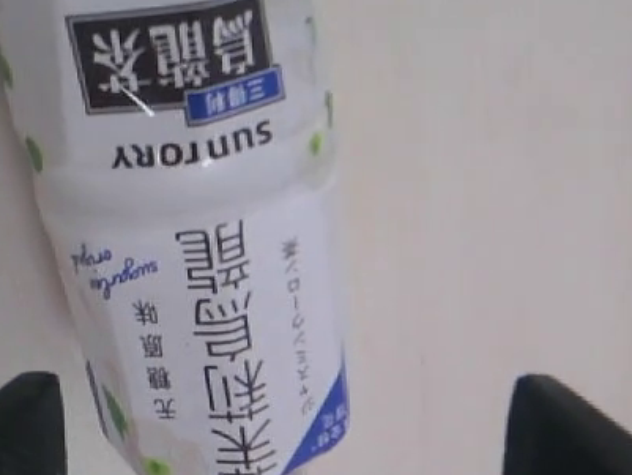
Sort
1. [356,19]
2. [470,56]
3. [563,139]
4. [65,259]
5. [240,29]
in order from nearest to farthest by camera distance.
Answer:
[240,29]
[65,259]
[356,19]
[470,56]
[563,139]

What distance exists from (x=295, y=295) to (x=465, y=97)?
0.118 meters

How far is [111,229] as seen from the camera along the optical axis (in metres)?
0.138

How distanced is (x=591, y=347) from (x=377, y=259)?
12.7 centimetres

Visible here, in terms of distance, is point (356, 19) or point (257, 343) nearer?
point (257, 343)

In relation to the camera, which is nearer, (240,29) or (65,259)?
(240,29)

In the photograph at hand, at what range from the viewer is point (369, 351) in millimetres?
256

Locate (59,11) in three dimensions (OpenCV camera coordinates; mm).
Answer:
(-41, -36, 121)

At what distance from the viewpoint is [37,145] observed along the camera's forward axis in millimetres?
138

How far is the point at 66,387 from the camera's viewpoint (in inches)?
7.91

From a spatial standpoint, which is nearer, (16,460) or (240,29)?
(16,460)

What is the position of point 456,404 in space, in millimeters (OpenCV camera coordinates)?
(51, 61, 289)

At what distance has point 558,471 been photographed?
4.04 inches

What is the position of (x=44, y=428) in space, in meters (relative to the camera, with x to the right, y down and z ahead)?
(-0.037, 0.026, 0.107)

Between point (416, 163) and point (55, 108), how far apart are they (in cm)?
13.5

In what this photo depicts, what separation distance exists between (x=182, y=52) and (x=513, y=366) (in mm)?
215

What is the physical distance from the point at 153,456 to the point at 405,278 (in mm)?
115

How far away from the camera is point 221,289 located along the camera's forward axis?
144 mm

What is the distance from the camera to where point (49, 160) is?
137 mm

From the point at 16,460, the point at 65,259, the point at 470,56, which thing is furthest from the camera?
the point at 470,56

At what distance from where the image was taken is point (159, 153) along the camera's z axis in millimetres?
131

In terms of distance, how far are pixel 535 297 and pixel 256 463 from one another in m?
0.163

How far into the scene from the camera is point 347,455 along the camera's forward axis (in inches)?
10.50
